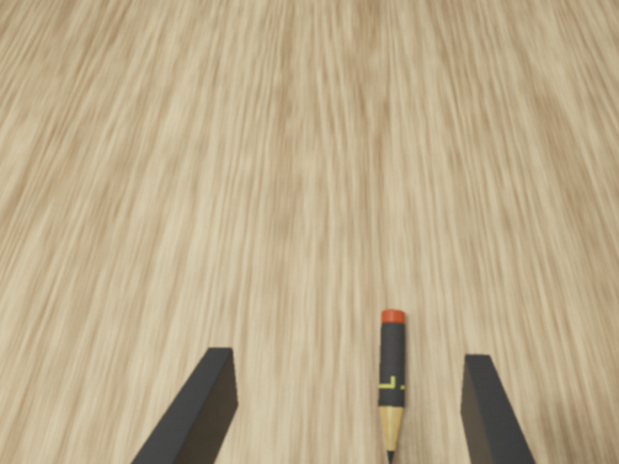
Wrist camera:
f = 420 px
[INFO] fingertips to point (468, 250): 0.24 m
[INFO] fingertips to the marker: 0.18 m
